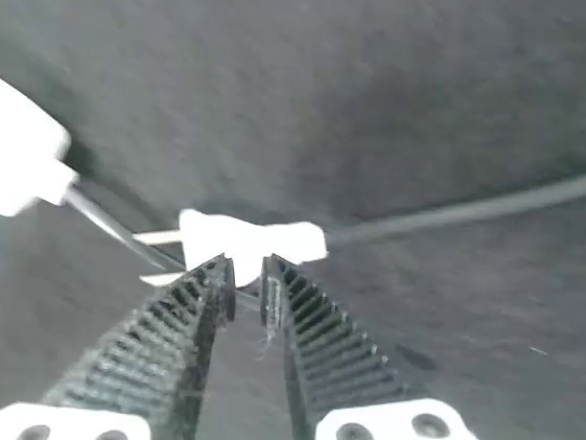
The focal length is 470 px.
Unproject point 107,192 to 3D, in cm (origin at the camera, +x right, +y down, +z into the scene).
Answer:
(-5.9, -0.9, 14.7)

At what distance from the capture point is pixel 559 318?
14.9 cm

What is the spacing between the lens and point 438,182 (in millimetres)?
137

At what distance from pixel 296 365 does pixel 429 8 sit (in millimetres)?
92

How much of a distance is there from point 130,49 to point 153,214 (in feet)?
0.16

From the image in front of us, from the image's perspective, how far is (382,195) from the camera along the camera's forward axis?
5.50 inches

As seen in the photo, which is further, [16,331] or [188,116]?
[16,331]

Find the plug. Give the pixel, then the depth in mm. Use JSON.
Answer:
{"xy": [248, 238], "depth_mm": 144}

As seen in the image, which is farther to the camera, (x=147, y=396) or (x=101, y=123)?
(x=101, y=123)

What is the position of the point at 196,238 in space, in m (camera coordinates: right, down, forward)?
(-0.030, 0.006, 0.147)

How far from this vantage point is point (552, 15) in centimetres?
11.9

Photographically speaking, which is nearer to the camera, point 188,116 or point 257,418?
point 188,116

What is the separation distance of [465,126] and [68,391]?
11.3 centimetres

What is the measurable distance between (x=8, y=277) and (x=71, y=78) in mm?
76

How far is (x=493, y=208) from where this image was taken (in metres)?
0.14

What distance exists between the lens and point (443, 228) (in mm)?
142

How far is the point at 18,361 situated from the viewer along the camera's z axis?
0.579ft

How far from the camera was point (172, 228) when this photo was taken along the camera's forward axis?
0.15 metres
